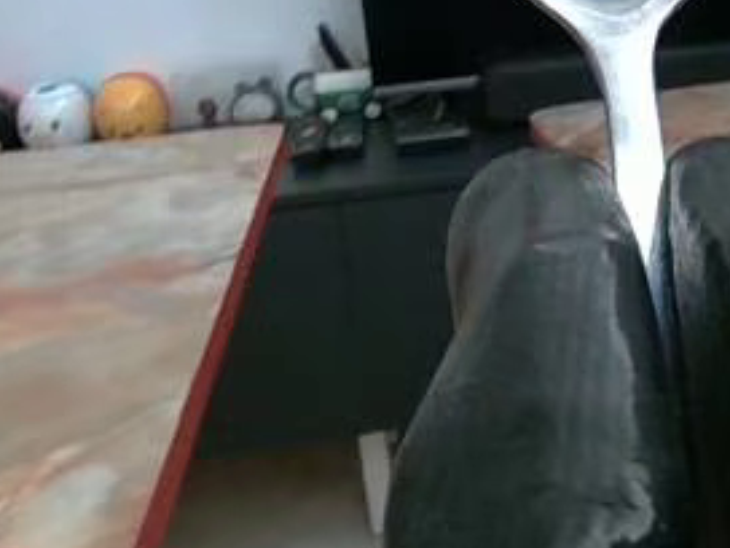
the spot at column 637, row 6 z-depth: 10 cm.
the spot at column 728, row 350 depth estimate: 6 cm.
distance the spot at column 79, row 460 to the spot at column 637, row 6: 40 cm.
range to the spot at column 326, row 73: 161 cm.
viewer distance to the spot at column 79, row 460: 47 cm.
